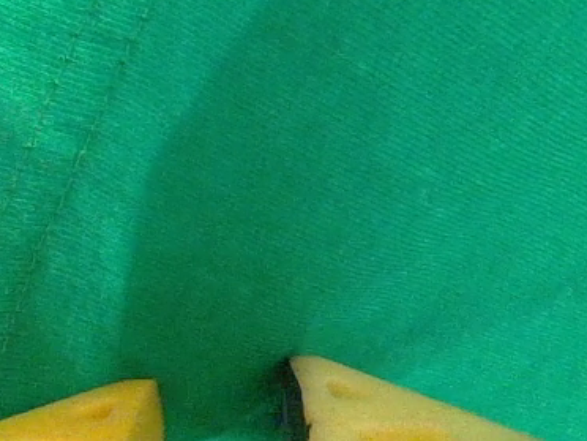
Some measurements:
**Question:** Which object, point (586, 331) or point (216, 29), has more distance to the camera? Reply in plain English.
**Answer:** In terms of distance to the camera, between point (586, 331) and point (216, 29) the larger belongs to point (586, 331).

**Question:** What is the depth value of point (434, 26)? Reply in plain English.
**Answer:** From where the picture was taken, point (434, 26) is about 8.5 cm away.

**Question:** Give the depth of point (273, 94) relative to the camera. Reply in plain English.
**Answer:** The distance from the camera to point (273, 94) is 8.3 cm.

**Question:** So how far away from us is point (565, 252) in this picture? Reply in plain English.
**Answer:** The distance from the camera to point (565, 252) is 10.3 cm.

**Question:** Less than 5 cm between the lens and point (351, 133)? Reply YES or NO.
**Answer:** NO.

